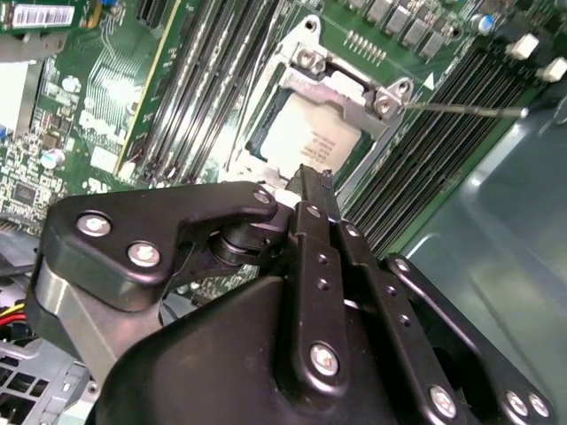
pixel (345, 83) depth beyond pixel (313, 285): 8.5 cm
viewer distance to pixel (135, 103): 18.3 cm
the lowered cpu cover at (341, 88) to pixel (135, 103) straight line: 10.7 cm
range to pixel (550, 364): 12.2 cm
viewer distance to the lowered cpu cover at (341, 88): 16.7 cm
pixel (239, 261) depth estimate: 10.9 cm
